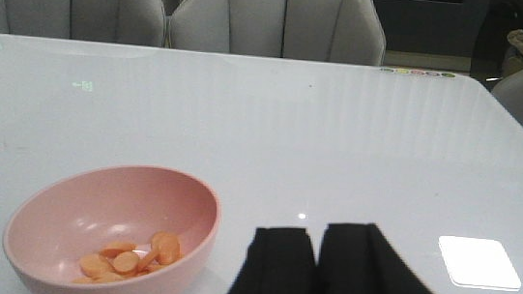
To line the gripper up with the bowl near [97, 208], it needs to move 0.161 m left.
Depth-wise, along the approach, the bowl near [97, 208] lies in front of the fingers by 0.217 m.
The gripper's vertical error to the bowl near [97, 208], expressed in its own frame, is 0.109 m down.
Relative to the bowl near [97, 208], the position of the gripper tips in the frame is lower.
